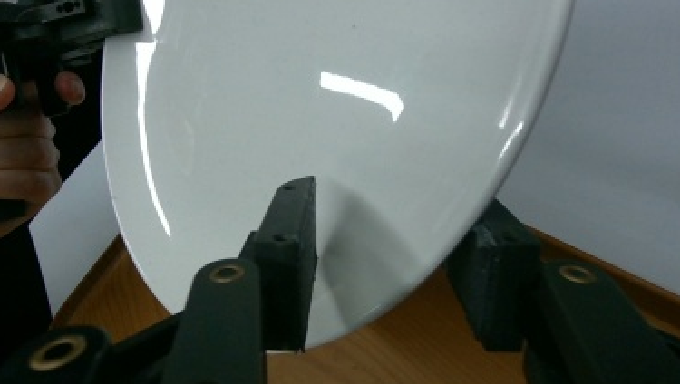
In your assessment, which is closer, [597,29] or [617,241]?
[617,241]

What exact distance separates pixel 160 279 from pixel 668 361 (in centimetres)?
17.4

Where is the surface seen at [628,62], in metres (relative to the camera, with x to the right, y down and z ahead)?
(0.146, -0.066, 0.196)

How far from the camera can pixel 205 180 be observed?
0.178m

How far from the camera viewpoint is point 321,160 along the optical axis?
127 mm

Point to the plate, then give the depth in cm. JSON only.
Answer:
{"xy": [341, 105], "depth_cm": 12.1}

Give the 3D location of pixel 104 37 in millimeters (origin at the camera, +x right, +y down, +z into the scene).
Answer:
(-116, -77, 193)

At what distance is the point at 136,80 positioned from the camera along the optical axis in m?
0.201

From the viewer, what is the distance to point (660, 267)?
149 mm

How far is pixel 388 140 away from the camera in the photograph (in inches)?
3.91

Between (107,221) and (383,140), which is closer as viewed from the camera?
(383,140)

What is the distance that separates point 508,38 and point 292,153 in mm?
84

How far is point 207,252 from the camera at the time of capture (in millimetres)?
168

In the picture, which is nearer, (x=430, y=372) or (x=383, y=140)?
(x=383, y=140)

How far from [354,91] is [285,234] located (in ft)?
0.189

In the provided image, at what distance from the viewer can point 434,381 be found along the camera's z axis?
0.550 feet

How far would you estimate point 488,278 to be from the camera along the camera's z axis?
73mm

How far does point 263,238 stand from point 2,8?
0.650 ft
